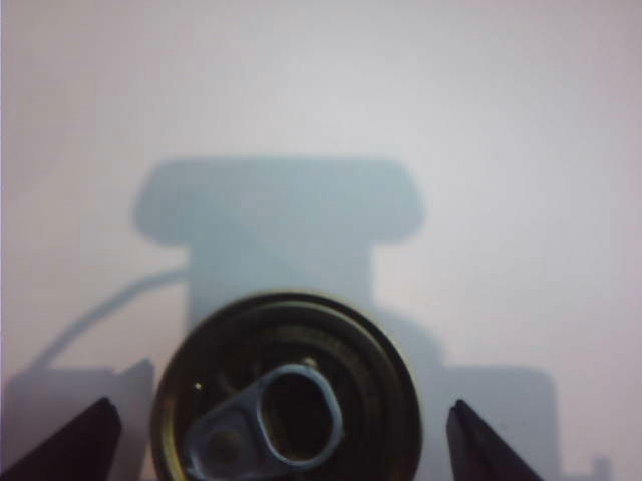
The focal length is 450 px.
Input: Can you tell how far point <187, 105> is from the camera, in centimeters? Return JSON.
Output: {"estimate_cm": 13.6}
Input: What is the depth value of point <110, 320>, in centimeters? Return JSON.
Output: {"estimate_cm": 12.7}
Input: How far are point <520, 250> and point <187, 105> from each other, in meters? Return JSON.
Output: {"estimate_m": 0.107}
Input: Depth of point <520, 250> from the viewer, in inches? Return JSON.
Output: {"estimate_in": 5.3}
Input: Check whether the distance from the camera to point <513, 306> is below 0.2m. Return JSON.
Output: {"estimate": true}
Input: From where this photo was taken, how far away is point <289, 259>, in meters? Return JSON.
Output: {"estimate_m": 0.131}
